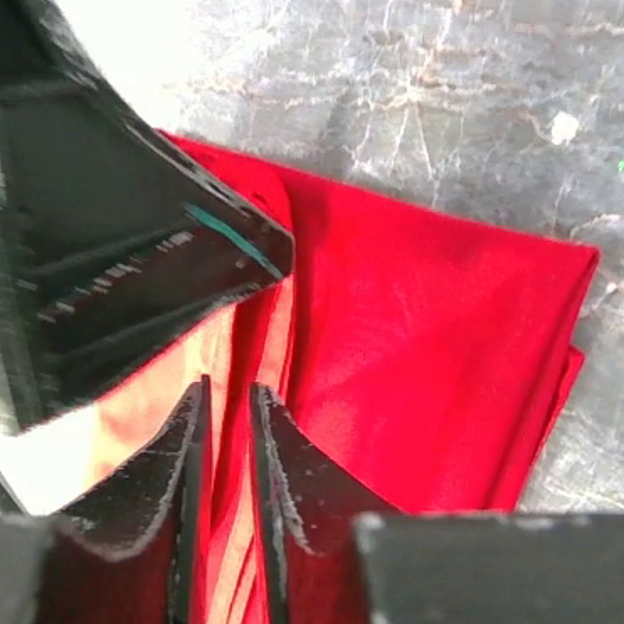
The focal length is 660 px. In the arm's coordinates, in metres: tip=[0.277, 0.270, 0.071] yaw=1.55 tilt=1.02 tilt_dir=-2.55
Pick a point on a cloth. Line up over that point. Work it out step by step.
Cloth: at (412, 343)
Where the gripper would land: (361, 365)
Gap right in the picture: about 0.016 m
Gap up in the picture: about 0.007 m
Picture right, in the arm's axes = (cos(yaw), sin(yaw)) = (cos(1.55), sin(1.55)) = (0.021, 1.000)
Picture up, in the arm's axes = (-sin(yaw), cos(yaw)) = (-1.000, 0.021)
Move = gap right * picture right + gap up * picture up = 0.016 * (0.021, 1.000) + 0.007 * (-1.000, 0.021) = (-0.007, 0.016) m
Goal = tip + move = (0.277, 0.270) + (-0.007, 0.016) = (0.270, 0.286) m
Length of the move = sqrt((-0.007)^2 + 0.016^2) = 0.017 m
Already lined up (within 0.02 m)? 0.017 < 0.02, so yes
